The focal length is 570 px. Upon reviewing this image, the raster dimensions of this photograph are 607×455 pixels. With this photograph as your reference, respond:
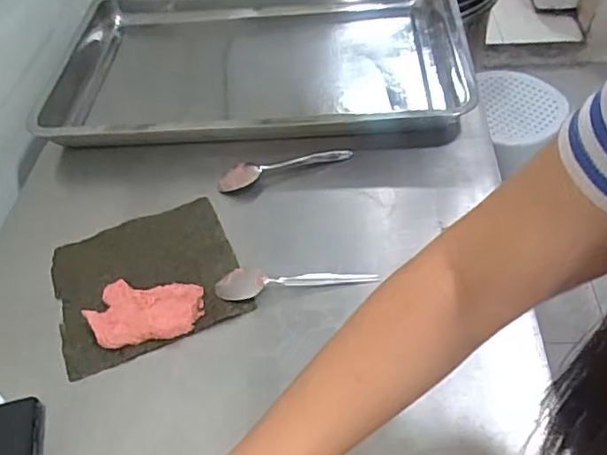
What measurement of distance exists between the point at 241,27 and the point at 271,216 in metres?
0.477

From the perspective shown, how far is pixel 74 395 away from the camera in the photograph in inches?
20.83

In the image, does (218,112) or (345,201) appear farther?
(218,112)

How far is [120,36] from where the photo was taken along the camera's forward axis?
1005 millimetres

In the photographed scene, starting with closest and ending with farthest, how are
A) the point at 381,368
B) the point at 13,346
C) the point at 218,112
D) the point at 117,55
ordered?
1. the point at 381,368
2. the point at 13,346
3. the point at 117,55
4. the point at 218,112

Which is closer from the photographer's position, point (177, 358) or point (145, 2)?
point (177, 358)

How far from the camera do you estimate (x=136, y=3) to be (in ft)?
3.187

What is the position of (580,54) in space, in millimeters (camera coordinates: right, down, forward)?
(965, -605, 1995)

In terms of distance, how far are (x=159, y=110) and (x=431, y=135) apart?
2.163 feet

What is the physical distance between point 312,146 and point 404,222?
0.160 meters

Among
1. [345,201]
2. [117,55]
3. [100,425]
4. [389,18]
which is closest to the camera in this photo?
[100,425]

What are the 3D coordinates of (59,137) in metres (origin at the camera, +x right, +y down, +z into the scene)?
(-0.318, -0.117, 0.735)

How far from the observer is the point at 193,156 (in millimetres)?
752

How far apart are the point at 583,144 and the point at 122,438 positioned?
439 mm

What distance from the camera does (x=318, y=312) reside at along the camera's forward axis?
0.577m

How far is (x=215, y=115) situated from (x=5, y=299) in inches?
26.97

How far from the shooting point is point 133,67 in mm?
1077

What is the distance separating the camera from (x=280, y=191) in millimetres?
681

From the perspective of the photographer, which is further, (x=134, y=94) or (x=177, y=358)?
(x=134, y=94)

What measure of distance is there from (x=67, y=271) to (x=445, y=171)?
456 mm

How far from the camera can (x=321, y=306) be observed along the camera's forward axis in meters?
0.581

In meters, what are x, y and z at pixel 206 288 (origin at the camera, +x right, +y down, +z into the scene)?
(-0.105, 0.066, 0.608)

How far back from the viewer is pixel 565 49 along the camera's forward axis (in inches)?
80.96
